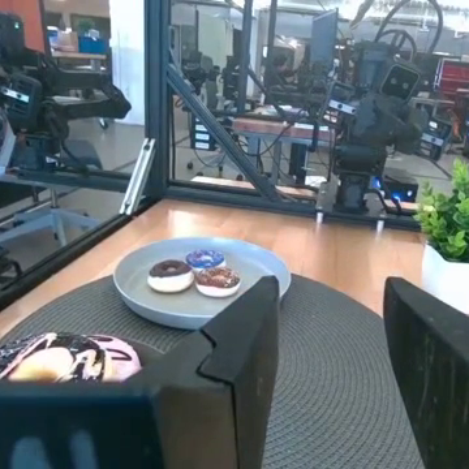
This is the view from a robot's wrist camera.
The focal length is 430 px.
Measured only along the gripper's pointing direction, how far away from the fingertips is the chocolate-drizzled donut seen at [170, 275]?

32.2 cm

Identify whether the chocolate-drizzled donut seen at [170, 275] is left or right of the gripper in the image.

Left

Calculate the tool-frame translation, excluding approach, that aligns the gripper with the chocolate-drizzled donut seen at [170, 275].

Left: 13.7 cm and down: 14.8 cm

